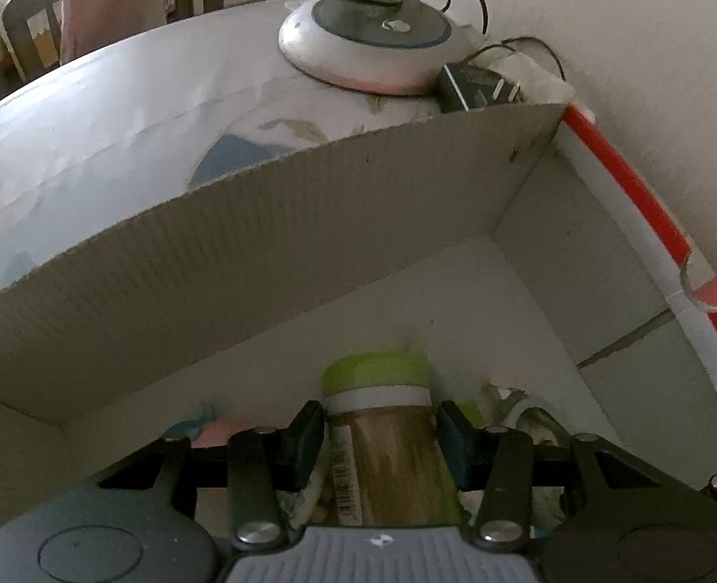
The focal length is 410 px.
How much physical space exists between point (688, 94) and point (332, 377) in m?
0.42

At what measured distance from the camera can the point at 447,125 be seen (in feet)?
0.46

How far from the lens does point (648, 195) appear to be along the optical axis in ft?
0.46

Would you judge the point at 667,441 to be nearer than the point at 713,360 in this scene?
No

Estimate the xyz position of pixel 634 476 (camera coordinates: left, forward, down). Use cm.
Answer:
(-6.0, 6.9, 4.0)

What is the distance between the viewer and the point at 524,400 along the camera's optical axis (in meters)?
0.19

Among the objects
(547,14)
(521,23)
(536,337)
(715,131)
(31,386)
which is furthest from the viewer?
(521,23)

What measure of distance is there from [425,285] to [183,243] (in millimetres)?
141

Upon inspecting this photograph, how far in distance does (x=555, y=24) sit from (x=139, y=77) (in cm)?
44.3

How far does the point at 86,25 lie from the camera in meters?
0.54

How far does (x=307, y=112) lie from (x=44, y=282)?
23.7 centimetres

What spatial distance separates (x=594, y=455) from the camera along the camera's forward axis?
0.263 feet

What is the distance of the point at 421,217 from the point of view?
0.19 meters

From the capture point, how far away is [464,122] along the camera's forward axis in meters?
0.14

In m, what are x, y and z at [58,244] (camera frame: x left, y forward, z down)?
(0.192, 0.213, -0.032)

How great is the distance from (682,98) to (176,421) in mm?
493

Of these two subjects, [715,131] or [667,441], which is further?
[715,131]

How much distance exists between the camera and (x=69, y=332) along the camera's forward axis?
0.386 ft

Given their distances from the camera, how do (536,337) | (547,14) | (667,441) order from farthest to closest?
(547,14) → (536,337) → (667,441)

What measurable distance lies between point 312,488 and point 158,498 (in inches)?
3.84

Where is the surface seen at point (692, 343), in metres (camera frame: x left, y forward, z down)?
(-0.146, 0.136, 0.021)

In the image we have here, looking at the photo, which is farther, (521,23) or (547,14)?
(521,23)

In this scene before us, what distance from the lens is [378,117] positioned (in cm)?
29.4
